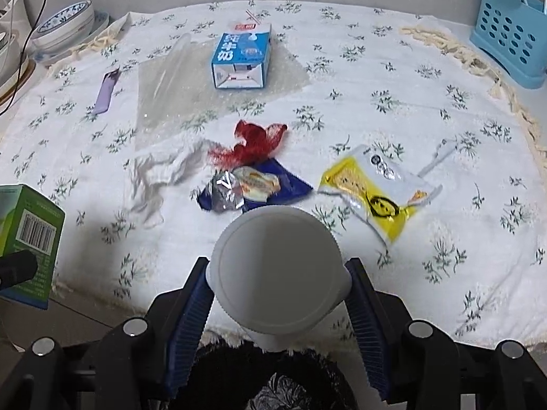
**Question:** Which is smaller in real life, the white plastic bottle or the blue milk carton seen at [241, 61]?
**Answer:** the white plastic bottle

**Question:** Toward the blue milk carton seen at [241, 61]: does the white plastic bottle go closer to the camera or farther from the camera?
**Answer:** farther

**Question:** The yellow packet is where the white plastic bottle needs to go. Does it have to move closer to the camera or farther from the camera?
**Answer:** farther

